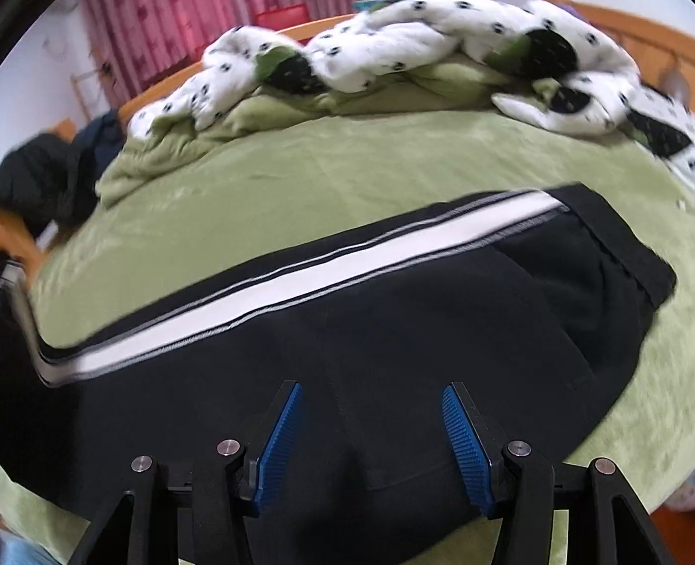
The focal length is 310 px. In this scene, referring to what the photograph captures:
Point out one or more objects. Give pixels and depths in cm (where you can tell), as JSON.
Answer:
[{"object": "big bed", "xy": [317, 179], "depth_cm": 43.8}, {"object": "patterned quilt", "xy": [416, 44]}, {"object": "pants", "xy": [366, 349], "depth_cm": 22.0}]

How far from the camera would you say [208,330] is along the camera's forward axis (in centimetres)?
26.2

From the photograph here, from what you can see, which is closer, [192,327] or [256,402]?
[256,402]

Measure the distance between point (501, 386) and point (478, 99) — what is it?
0.625 metres

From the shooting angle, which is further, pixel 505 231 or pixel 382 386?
pixel 505 231

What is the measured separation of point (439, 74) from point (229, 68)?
0.490 metres

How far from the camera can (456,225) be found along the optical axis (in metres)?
0.262

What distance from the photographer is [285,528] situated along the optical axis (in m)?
0.141

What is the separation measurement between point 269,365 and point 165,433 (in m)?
0.108

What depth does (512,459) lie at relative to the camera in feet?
0.198

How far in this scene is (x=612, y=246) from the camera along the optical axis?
17.8 cm

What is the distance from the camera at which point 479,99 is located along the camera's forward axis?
1.775 ft

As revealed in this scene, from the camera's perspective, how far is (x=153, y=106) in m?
0.775

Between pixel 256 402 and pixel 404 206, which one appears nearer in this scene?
pixel 256 402

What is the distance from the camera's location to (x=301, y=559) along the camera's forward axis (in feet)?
0.408

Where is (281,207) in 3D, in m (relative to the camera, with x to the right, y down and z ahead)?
(-0.091, -0.102, 0.406)

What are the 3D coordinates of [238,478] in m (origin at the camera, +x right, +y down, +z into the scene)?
(-0.029, 0.048, 0.063)

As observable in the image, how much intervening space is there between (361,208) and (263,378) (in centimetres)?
22.9
